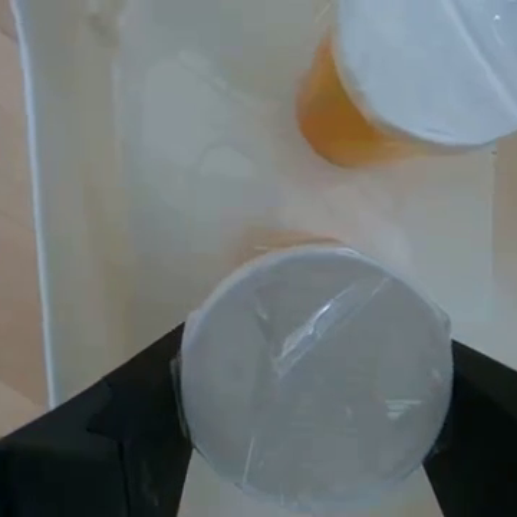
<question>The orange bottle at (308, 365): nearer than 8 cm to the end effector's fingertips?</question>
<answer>yes</answer>
